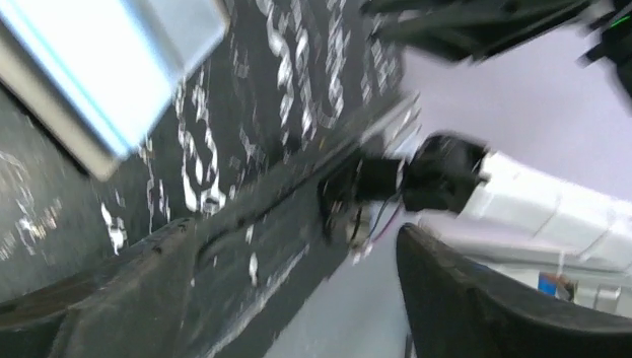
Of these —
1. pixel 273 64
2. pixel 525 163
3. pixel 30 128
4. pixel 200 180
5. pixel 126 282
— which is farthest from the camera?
pixel 525 163

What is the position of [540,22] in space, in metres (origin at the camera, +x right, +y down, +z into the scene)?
(0.143, -0.100, 0.282)

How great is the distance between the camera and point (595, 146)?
691 mm

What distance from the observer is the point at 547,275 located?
2.525ft

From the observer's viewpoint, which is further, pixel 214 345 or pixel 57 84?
pixel 214 345

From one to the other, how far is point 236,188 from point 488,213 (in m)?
0.279

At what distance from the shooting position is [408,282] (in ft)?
0.438

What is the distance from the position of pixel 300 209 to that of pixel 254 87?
14.3 centimetres

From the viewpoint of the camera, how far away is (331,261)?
0.517 m

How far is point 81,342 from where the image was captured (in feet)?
0.237

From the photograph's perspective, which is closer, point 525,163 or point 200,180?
point 200,180

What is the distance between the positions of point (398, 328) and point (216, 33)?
0.627 m

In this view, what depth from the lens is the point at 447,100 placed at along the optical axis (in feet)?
2.510

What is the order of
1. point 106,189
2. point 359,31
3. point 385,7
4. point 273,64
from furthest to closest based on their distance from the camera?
point 359,31, point 273,64, point 385,7, point 106,189

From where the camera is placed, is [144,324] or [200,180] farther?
[200,180]

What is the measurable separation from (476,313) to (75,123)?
0.700 feet

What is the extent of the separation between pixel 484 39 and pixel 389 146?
1.235 ft

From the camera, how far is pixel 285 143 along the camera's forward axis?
1.363ft

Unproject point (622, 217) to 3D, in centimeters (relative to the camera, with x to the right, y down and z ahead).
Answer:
(31.0, 3.9, 45.0)

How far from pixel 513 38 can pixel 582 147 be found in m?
0.496

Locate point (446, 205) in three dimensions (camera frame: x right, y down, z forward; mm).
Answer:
(140, 28, 477)

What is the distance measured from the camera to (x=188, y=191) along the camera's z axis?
0.305m

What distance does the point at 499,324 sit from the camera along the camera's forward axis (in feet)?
0.246
